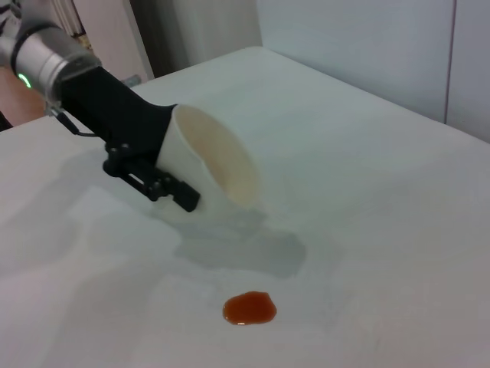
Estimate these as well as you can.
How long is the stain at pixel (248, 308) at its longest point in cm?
4.3

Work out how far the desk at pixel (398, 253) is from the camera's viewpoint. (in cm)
40.0

